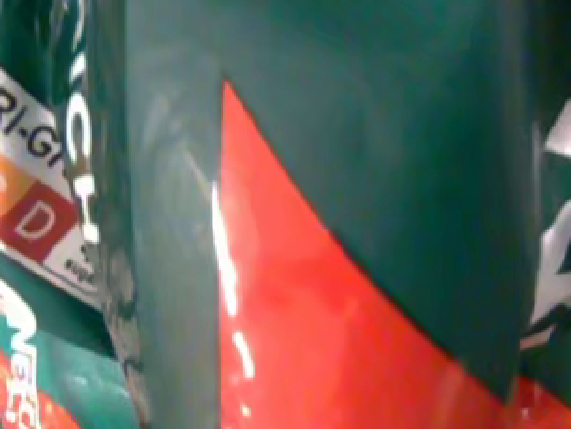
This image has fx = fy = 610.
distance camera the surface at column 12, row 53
0.077 m.
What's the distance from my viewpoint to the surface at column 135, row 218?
Looks like 0.064 m.
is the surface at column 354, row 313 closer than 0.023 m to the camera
No
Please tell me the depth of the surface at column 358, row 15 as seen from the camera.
Somewhere near 0.056 m.
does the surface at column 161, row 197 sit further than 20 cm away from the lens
No
